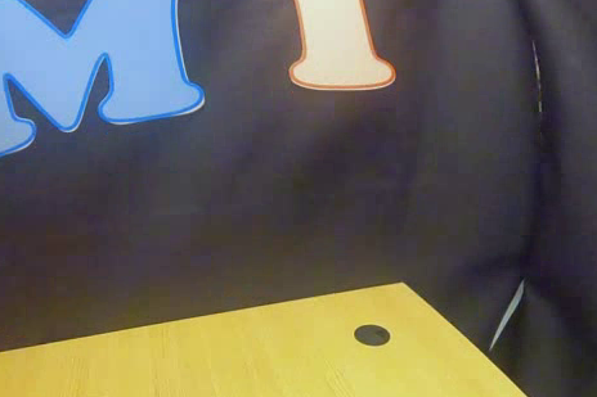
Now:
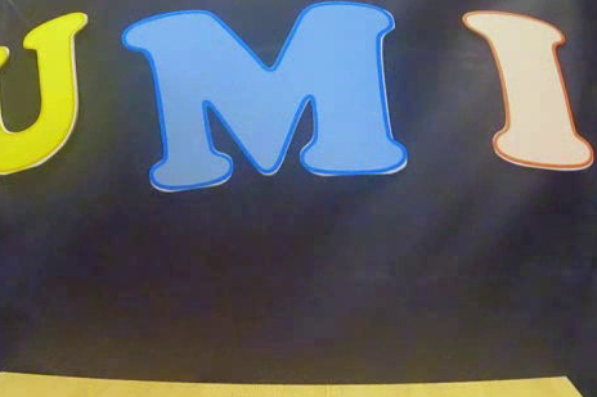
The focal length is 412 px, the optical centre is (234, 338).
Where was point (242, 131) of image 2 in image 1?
[41, 96]
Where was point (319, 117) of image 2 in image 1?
[114, 71]
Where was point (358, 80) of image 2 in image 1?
[151, 31]
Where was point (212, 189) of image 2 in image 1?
[18, 154]
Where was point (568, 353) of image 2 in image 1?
[399, 260]
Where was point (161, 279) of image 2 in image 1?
out of view
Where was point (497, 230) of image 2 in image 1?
[302, 153]
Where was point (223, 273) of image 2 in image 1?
[37, 233]
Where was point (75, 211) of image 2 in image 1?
out of view
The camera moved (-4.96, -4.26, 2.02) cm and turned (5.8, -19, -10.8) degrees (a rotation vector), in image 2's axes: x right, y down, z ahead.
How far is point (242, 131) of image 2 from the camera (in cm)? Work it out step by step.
In image 1: (41, 96)
Lens distortion: too large to triangulate
Estimated depth: about 51.3 cm
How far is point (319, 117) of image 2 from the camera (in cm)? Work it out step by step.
In image 1: (114, 71)
Lens distortion: too large to triangulate
Estimated depth: about 48.5 cm
